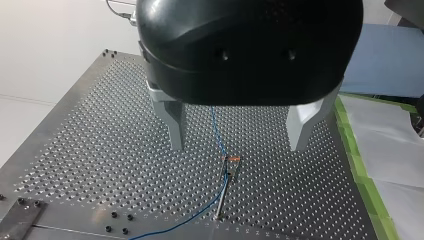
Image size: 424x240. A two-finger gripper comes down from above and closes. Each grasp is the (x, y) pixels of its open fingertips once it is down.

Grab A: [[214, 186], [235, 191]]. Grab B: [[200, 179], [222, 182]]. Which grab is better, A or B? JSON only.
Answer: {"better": "A", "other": "finger_hits_object"}

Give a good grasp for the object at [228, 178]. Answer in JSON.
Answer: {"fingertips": [[216, 187], [234, 191]]}

